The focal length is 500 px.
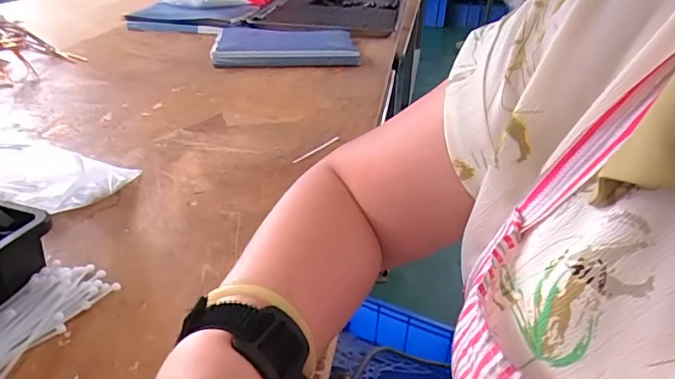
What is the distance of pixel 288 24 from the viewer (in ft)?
4.18

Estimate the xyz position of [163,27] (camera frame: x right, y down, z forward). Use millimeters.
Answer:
(-433, -404, 1244)

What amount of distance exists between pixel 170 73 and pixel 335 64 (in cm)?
33.4

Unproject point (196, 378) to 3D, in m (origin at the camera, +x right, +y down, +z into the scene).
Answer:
(-0.060, 0.080, 0.211)

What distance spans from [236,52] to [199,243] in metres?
0.62

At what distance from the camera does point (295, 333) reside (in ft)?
0.83

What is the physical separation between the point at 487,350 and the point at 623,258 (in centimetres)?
6.8

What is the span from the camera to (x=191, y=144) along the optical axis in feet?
2.39

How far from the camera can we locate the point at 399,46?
4.107ft

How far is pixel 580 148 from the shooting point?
22.8 cm

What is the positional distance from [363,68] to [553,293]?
2.885 ft

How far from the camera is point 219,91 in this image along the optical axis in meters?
0.92

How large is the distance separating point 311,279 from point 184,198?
0.36 metres

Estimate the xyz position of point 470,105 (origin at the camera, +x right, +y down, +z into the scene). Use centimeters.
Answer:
(7.6, -4.8, 28.5)

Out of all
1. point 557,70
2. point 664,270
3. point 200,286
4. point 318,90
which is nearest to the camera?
point 664,270

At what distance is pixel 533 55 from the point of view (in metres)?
0.25

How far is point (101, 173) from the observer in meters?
0.59

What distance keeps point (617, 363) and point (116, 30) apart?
1264mm

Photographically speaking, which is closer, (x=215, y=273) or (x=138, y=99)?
(x=215, y=273)

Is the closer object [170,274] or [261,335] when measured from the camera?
[261,335]

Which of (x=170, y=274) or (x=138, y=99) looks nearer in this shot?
(x=170, y=274)

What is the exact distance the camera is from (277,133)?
0.77 m

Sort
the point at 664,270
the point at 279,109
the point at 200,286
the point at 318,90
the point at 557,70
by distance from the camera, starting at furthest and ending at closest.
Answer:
1. the point at 318,90
2. the point at 279,109
3. the point at 200,286
4. the point at 557,70
5. the point at 664,270
